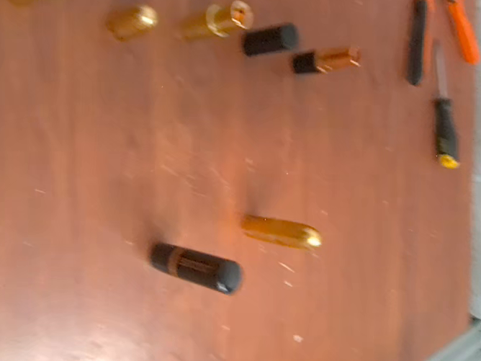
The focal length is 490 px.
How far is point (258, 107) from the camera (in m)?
0.424
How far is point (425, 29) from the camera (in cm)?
60.1
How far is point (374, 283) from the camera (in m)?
0.570
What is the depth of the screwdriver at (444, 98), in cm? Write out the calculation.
Real span ≈ 13.7 cm
Edges: (443, 62), (447, 167)
Span in pixels = √((447 − 443)² + (167 − 62)²) = 105 px
Depth = focal length × real span ÷ span in pixels = 490 × 13.7 ÷ 105 = 63.9 cm
